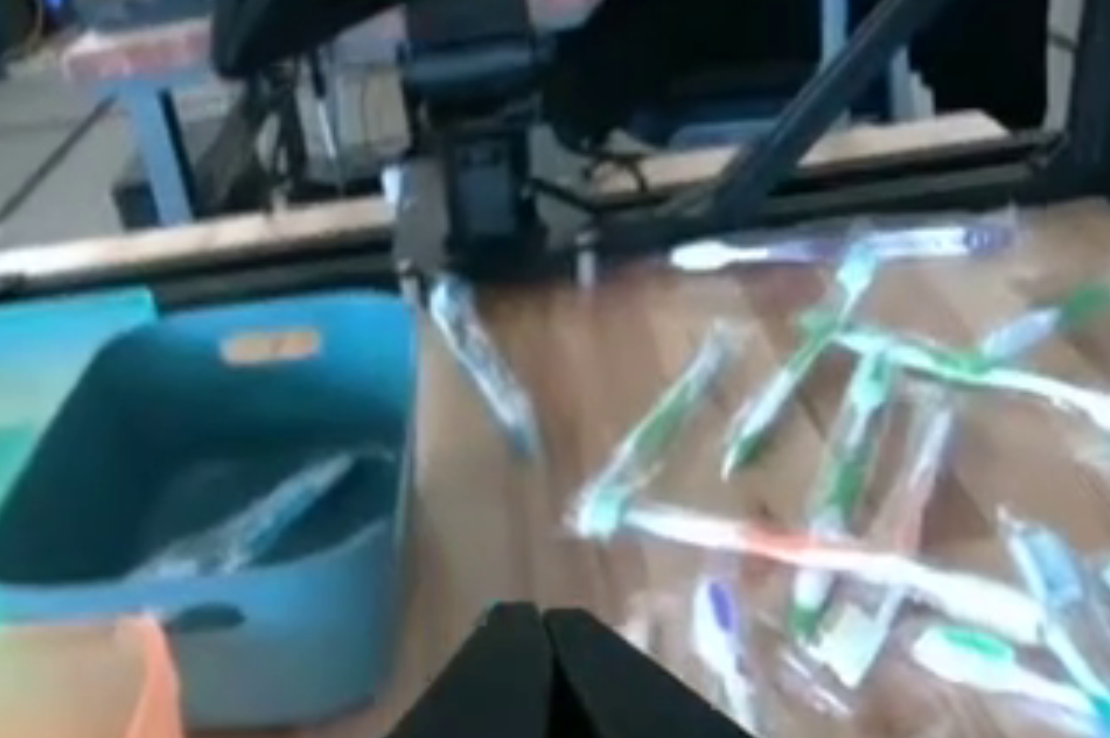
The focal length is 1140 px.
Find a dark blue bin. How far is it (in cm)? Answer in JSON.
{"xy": [239, 389], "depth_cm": 53.4}
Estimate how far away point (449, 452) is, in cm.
54.0
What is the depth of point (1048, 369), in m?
0.52
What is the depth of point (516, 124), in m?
0.66
